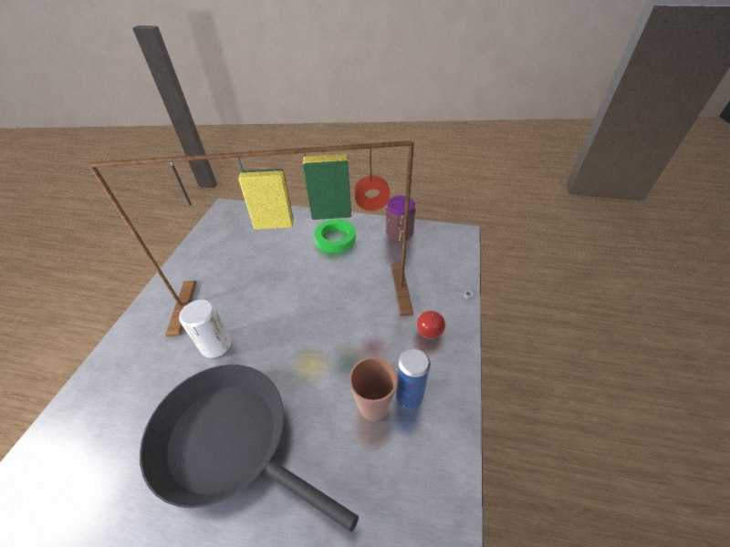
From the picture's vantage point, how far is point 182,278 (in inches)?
36.68

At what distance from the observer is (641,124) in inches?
77.36

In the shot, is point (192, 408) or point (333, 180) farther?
point (192, 408)

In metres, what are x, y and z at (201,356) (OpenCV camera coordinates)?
(-0.349, 0.178, 0.772)

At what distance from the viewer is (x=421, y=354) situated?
0.611 meters

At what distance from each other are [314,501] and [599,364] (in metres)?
1.448

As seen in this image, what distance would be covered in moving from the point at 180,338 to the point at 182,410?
17.9 cm

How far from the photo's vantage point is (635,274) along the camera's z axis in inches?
72.97

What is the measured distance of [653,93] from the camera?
6.076ft

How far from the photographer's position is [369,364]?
0.643 m

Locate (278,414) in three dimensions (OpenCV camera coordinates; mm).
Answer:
(-155, 254, 652)

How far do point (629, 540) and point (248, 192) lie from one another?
1.475 metres

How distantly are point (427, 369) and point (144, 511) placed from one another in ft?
1.666

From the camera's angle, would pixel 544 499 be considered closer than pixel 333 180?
No

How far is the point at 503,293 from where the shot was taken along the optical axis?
5.887 feet

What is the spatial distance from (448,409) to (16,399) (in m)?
1.785

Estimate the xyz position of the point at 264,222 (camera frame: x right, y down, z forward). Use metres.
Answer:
(-0.187, -0.094, 0.674)

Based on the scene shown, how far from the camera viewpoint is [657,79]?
1.808 m

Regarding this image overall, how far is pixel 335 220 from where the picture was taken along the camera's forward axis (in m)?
1.041

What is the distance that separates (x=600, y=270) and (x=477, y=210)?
74.6 centimetres

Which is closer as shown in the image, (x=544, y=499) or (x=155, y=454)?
(x=155, y=454)
